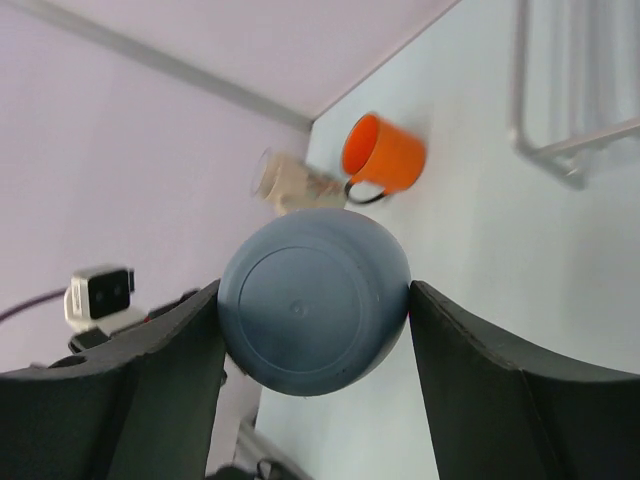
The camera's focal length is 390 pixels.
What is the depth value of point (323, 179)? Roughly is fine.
Approximately 679 mm
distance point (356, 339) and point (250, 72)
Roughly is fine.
Approximately 846 mm
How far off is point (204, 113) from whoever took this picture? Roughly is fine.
Approximately 876 mm
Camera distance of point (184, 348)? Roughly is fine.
Approximately 95 mm
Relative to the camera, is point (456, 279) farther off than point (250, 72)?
No
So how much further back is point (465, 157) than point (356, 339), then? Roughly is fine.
Approximately 350 mm
